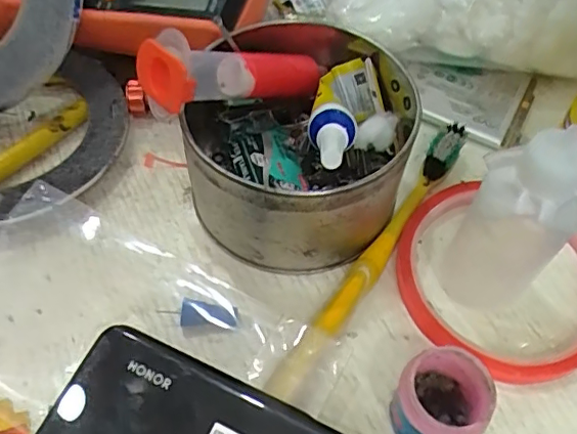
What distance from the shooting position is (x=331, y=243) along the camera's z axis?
229 mm

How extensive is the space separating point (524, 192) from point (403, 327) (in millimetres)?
78

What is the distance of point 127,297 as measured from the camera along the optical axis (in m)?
0.240

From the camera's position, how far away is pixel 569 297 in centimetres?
24.5

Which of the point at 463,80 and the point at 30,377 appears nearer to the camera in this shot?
the point at 30,377

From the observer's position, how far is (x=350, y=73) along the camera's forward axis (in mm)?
258

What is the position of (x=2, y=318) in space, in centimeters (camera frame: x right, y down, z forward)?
(-11.6, 4.1, 23.2)

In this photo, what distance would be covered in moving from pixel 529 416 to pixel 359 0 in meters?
0.210

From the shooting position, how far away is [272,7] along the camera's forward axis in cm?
33.4

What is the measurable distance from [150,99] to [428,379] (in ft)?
0.479

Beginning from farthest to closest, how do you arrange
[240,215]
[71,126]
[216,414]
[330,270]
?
[71,126]
[330,270]
[240,215]
[216,414]

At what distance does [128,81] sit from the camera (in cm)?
27.6

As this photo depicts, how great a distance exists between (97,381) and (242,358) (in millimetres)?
55

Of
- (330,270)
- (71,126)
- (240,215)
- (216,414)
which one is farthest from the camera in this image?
(71,126)

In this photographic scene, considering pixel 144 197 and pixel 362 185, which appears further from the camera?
pixel 144 197

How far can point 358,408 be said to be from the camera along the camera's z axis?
21.6cm

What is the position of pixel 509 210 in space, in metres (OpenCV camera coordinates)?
(0.072, -0.002, 0.186)

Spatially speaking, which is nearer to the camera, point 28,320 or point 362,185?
point 362,185

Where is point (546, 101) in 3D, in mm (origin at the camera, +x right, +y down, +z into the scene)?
(139, -62, 309)

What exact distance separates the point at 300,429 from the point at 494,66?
215 millimetres

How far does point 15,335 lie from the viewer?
0.753 ft

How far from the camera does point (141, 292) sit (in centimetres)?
24.2

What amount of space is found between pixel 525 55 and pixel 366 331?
16.8cm
